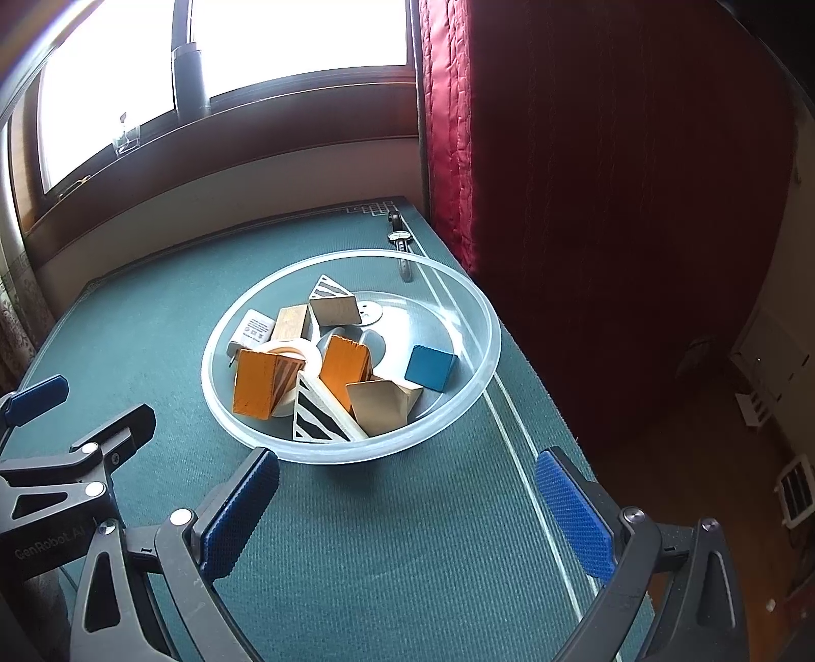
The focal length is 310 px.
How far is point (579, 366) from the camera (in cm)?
52.4
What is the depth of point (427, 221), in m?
0.491
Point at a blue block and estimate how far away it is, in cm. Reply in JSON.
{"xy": [428, 366], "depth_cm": 22.2}
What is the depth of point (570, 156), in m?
0.278
